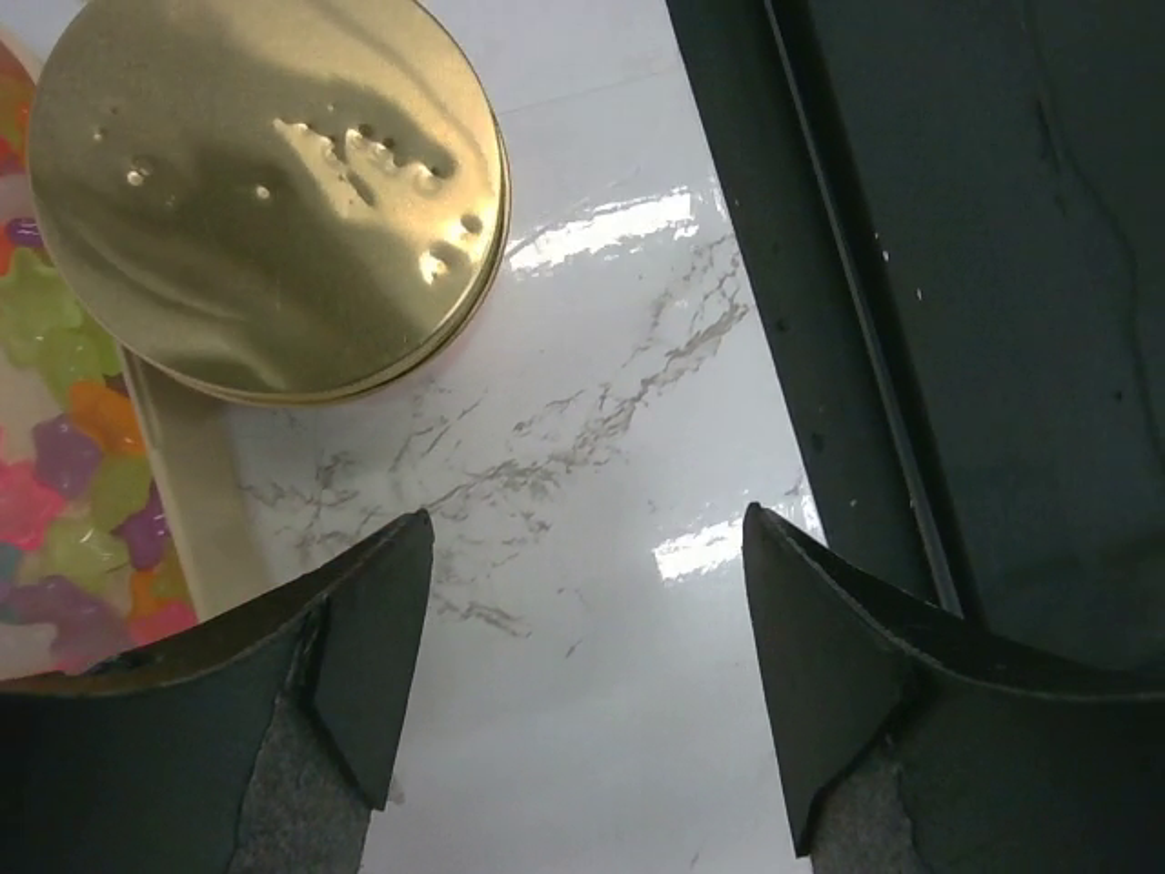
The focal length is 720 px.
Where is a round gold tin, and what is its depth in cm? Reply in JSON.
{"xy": [273, 177], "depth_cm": 12.6}
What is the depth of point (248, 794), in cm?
7.2
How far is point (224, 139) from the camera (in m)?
0.125
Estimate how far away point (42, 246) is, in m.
0.168
